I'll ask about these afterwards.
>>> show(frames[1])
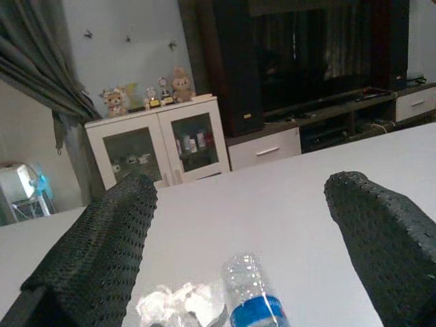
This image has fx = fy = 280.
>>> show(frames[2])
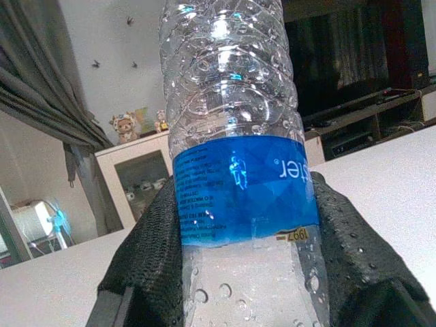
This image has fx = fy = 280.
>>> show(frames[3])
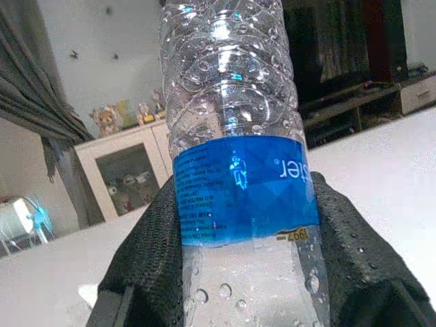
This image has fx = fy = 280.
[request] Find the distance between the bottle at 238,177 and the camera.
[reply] 7 cm
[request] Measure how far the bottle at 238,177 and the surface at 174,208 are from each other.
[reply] 2 cm
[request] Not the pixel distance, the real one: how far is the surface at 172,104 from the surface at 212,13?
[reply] 3 cm
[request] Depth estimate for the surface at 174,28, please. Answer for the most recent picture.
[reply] 9 cm
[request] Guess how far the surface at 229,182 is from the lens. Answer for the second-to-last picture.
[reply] 7 cm
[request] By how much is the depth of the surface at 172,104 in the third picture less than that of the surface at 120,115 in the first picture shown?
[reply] 129 cm
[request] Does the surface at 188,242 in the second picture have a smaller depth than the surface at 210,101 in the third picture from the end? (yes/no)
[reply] Yes
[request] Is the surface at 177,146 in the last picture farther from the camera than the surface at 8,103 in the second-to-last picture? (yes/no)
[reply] No
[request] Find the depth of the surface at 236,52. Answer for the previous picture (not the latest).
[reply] 8 cm
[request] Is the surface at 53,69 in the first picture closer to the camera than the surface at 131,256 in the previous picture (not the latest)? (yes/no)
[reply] No
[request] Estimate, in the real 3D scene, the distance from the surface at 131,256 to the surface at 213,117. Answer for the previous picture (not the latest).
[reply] 4 cm
